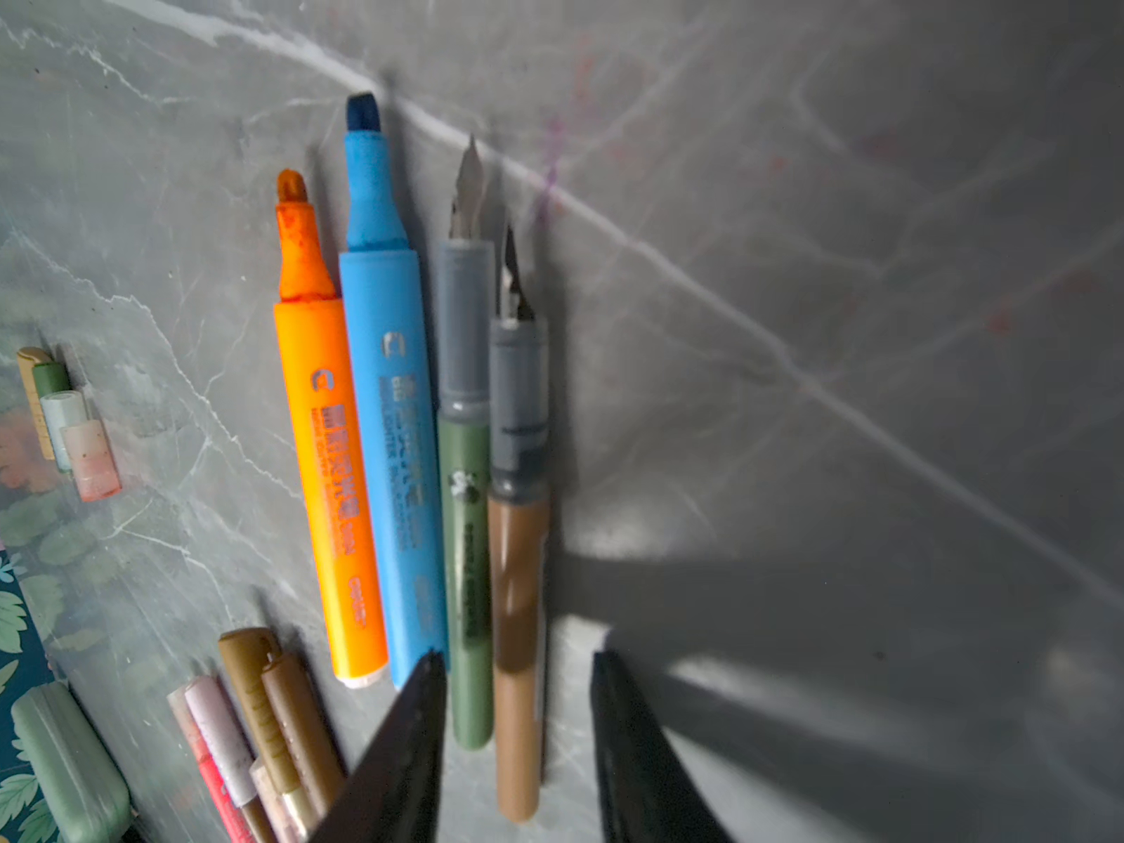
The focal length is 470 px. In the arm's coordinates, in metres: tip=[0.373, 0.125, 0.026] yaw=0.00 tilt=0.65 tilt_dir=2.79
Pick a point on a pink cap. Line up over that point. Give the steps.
Pink cap: pixel (83, 437)
Going straight down, the gripper lands at: (514, 670)
Error right in the picture ~ -0.253 m
Error up in the picture ~ 0.001 m
Picture right, in the arm's axes = (cos(yaw), sin(yaw)) = (cos(0.00), sin(0.00)) = (1.000, 0.000)
Picture up, in the arm's axes = (-sin(yaw), cos(yaw)) = (0.000, 1.000)
Move = error right * picture right + error up * picture up = -0.253 * (1.000, 0.000) + 0.001 * (0.000, 1.000) = (-0.253, 0.001) m
New position = tip + move = (0.373, 0.125) + (-0.253, 0.001) = (0.120, 0.126) m
Length of the move = sqrt((-0.253)**2 + 0.001**2) = 0.253 m
Lined up already (within 0.02 m)? 0.253 >= 0.02, so no
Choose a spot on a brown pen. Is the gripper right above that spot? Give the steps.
Brown pen: pixel (518, 338)
Going straight down, the gripper lands at: (514, 670)
Error right in the picture ~ 0.002 m
Error up in the picture ~ 0.063 m
Picture right, in the arm's axes = (cos(yaw), sin(yaw)) = (cos(0.00), sin(0.00)) = (1.000, 0.000)
Picture up, in the arm's axes = (-sin(yaw), cos(yaw)) = (0.000, 1.000)
Move = error right * picture right + error up * picture up = 0.002 * (1.000, 0.000) + 0.063 * (0.000, 1.000) = (0.002, 0.063) m
New position = tip + move = (0.373, 0.125) + (0.002, 0.063) = (0.375, 0.188) m
Length of the move = sqrt(0.002**2 + 0.063**2) = 0.063 m
Lined up (within 0.02 m)? 0.063 >= 0.02, so no
